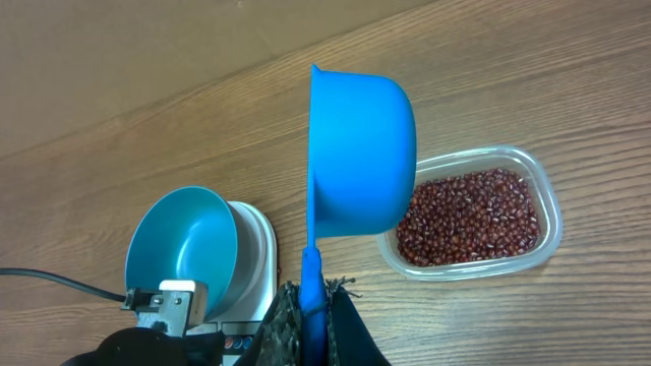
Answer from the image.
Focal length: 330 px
Please tell me the depth of the spot at (255, 186) as seen from the camera. Roughly is fine.
496 millimetres.
Give me the depth of the spot at (48, 117). Roughly is fine.
688 millimetres.
In three-dimensional space, how far apart are the spot at (155, 318) and the spot at (48, 117)? Roughly is fine.
632 millimetres.
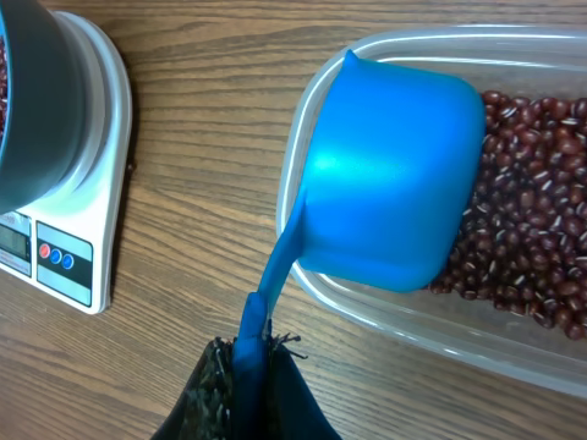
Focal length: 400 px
Please tell me the depth of the spot at (23, 351) as seen from the camera. Roughly is fine.
352 millimetres.
Give me the depth of the spot at (40, 71). Roughly is fine.
202 millimetres.
In three-dimensional space, how far apart are the spot at (489, 284) and the spot at (568, 185)? Roughly is fine.
51 millimetres.
